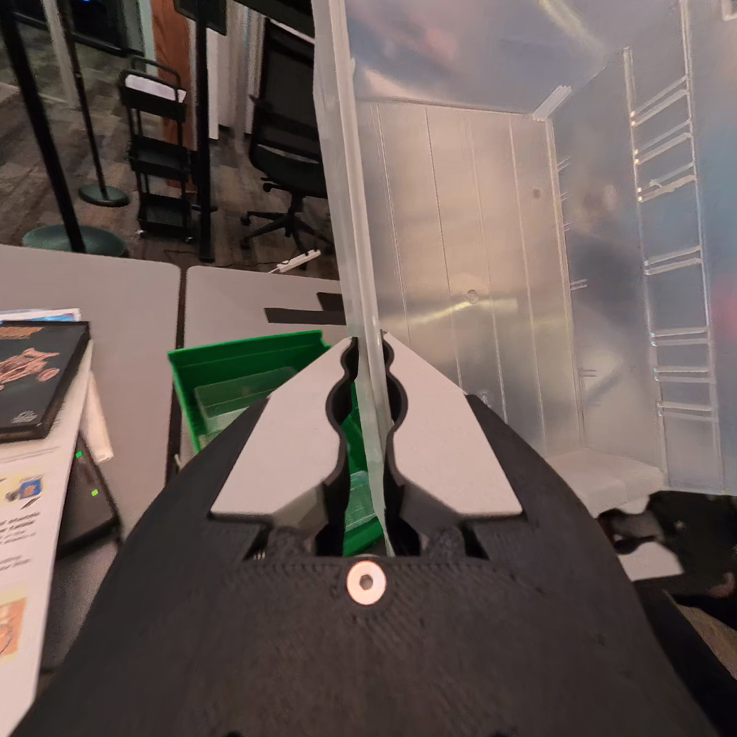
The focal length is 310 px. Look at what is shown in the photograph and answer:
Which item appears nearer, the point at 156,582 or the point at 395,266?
the point at 156,582

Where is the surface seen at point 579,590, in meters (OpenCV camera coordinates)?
(0.035, 0.037, 0.052)

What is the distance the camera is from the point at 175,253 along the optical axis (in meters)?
1.77

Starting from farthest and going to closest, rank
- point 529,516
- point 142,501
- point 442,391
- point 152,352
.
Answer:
point 152,352 > point 142,501 > point 442,391 > point 529,516

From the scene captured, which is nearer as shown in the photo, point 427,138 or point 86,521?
point 427,138

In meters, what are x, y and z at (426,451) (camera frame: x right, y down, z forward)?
(0.014, 0.021, 0.077)

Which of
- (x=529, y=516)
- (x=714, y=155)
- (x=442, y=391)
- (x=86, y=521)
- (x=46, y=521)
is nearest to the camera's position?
(x=529, y=516)

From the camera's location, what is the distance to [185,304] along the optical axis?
0.58 m

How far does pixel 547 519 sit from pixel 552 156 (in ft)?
0.86

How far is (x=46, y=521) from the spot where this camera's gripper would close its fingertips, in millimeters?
346

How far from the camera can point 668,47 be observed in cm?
17.1

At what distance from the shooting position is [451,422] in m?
0.09

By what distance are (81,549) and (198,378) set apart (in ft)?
0.67

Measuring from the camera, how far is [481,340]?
213 millimetres

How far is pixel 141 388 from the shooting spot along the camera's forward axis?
0.43 metres

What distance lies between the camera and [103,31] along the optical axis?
168.22 inches

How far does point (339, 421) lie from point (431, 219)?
0.16 meters

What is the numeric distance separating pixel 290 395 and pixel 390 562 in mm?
57

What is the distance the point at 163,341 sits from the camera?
0.50 metres

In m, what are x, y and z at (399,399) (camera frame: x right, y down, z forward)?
(0.010, 0.010, 0.098)

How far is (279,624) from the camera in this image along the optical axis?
0.147ft

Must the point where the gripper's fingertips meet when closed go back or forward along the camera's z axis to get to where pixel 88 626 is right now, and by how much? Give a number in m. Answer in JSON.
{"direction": "back", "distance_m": 0.104}

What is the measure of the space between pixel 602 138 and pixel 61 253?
2.605 ft

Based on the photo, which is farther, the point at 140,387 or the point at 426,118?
the point at 140,387

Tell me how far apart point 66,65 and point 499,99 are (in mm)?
4310

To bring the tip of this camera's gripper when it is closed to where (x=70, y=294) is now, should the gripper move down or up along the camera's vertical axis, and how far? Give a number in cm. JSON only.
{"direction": "up", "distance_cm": 10.4}

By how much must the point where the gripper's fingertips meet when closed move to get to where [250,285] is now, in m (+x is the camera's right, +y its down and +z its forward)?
(-0.261, -0.169, 0.533)
